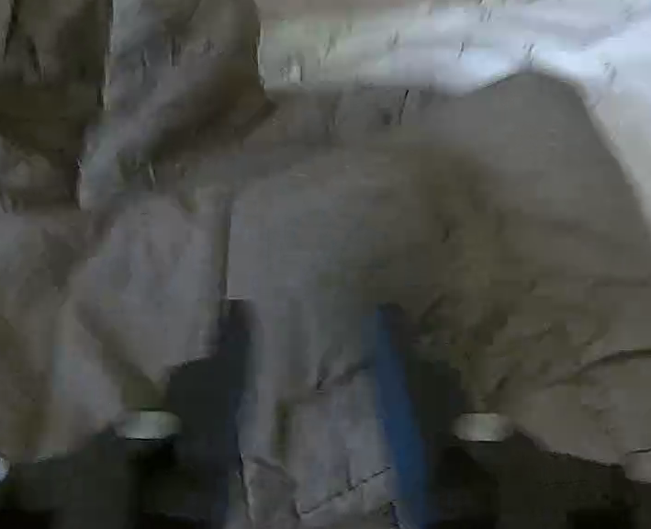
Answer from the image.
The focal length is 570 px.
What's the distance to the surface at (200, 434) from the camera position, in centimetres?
The depth is 8.6 centimetres.

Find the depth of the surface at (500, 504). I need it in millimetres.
Close to 68 millimetres.

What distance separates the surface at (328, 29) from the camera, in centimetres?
That's 41.1 centimetres.

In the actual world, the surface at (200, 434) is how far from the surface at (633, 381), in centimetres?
My estimate is 14.3 centimetres.

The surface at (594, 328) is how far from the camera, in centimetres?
Close to 17.4 centimetres.

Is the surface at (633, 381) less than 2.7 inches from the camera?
no

